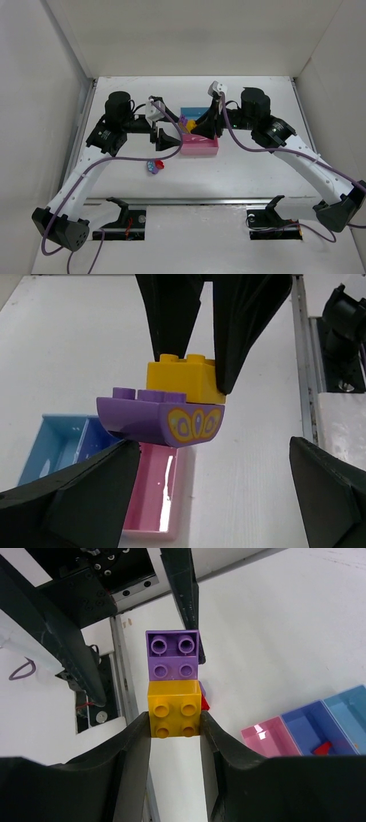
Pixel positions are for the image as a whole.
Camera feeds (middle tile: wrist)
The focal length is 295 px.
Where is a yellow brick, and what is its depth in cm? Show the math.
Location: (184, 377)
Endpoints: (146, 375), (214, 380)
Span in the image = √((214 − 146)² + (380 − 375)²) = 68 px
Real span ≈ 3.5 cm
Distance = focal length × real span ÷ span in the image = 295 × 3.5 ÷ 68 = 15.2 cm
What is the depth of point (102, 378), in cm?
58.3
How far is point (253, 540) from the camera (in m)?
0.42
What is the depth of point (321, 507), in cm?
10.1
